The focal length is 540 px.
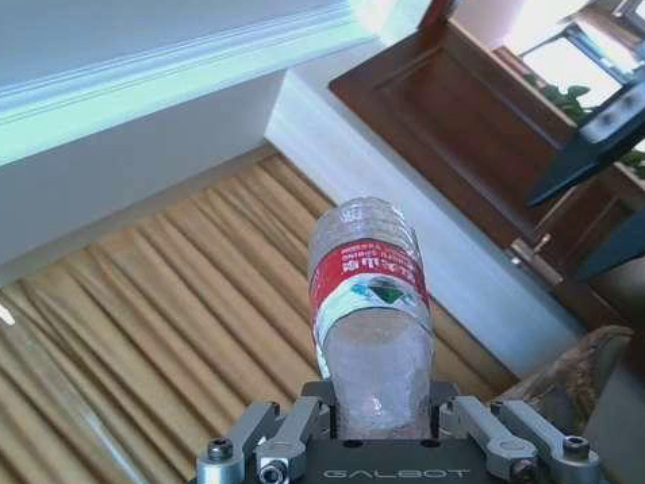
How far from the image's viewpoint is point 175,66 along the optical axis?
220.1 cm

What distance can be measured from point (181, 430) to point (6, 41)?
4.997 ft

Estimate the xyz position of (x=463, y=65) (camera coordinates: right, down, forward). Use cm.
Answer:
(67.5, -84.4, 255.8)

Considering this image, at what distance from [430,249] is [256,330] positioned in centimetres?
92.2

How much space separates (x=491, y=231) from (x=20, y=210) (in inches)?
68.52

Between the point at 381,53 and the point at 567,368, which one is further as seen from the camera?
the point at 381,53

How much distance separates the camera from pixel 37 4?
65.75 inches

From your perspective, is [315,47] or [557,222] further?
[315,47]

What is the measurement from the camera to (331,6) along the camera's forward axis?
2.851m

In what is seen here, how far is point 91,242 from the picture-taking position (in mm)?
2562

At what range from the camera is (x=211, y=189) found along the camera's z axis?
9.897 feet

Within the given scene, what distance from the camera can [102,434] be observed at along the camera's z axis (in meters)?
2.060

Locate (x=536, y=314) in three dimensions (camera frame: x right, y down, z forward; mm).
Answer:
(891, 301, 2159)

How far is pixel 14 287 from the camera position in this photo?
7.591 ft

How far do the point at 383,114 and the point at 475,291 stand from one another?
86.8 cm

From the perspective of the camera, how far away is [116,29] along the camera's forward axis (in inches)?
76.85

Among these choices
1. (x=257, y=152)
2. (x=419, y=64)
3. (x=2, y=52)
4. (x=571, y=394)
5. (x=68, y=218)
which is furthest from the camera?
(x=257, y=152)
